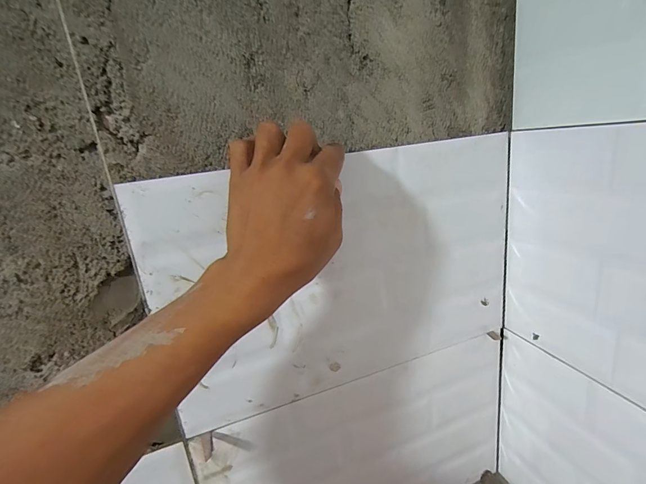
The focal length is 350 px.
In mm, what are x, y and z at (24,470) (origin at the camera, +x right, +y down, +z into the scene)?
(-133, 102, 154)

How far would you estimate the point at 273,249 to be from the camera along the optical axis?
9.04 inches

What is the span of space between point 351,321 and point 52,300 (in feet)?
0.897

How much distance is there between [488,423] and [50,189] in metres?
0.599

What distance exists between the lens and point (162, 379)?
0.612ft

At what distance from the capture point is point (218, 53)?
29.2cm

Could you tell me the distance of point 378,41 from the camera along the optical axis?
0.339m

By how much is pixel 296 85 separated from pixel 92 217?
21.0cm

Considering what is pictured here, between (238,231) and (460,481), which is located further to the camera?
(460,481)

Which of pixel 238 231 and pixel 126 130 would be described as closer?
pixel 238 231

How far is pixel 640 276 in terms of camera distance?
0.965ft

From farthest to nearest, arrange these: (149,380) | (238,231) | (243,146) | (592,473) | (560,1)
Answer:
(592,473) > (560,1) > (243,146) > (238,231) > (149,380)

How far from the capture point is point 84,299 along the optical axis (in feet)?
0.982

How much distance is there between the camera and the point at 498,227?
0.420 meters

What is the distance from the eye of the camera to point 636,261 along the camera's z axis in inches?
11.59

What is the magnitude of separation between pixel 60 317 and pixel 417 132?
1.259ft

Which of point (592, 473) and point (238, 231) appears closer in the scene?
point (238, 231)

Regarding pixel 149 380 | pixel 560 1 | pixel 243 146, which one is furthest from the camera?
pixel 560 1

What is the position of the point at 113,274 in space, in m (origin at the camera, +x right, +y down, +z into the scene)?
(-0.183, 0.029, 0.303)

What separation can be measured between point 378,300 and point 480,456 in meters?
0.344

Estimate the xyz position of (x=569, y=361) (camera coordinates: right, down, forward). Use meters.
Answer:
(0.271, 0.131, 0.381)

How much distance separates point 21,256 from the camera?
0.278m

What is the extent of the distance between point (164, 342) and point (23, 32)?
24.4cm
